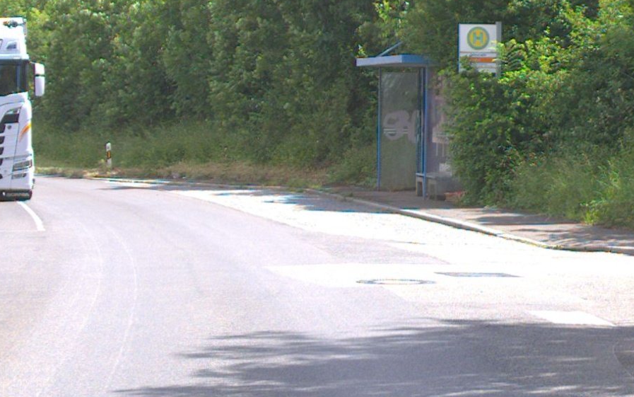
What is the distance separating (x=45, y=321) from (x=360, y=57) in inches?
1708

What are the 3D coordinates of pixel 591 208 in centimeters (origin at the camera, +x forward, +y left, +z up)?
(4040, -460, -17)

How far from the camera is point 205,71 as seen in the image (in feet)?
254

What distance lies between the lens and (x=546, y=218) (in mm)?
39880

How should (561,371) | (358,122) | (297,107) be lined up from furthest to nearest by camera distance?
(297,107) → (358,122) → (561,371)

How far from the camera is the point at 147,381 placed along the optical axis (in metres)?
14.4

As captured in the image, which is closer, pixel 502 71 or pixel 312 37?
pixel 502 71

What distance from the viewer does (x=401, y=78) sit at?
5224 cm

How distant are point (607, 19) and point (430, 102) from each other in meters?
10.1

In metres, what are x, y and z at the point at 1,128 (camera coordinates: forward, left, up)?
(52.54, 6.79, 1.49)

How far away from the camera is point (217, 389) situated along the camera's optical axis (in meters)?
13.9

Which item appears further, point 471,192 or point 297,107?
point 297,107

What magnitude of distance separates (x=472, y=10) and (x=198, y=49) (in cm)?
3239

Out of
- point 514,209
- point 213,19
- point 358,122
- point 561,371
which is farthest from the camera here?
point 213,19

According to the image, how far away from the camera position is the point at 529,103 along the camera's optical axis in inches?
1773

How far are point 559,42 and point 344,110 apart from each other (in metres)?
16.4

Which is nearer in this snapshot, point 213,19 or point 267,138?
point 267,138

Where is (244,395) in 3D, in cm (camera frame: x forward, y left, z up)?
(1347, 40, -108)

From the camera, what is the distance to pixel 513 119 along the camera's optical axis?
44581mm

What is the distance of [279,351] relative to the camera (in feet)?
53.2

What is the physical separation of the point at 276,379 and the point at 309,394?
0.87 metres

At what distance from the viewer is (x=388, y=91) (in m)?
61.8

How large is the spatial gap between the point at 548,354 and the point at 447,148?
3662 cm
